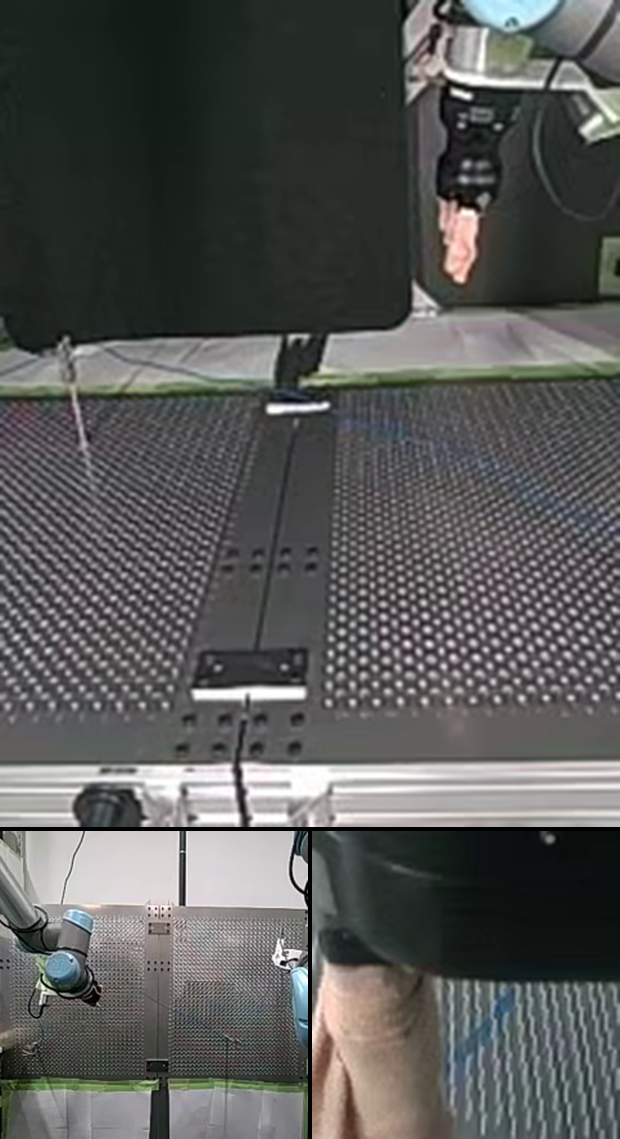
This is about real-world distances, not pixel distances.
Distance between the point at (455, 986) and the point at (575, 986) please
About 3.9 inches

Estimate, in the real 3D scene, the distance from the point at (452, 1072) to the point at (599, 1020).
About 5.5 inches

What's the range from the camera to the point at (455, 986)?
About 27.0 inches

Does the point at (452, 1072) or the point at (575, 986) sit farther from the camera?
The point at (575, 986)

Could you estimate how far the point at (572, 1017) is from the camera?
About 27.1 inches

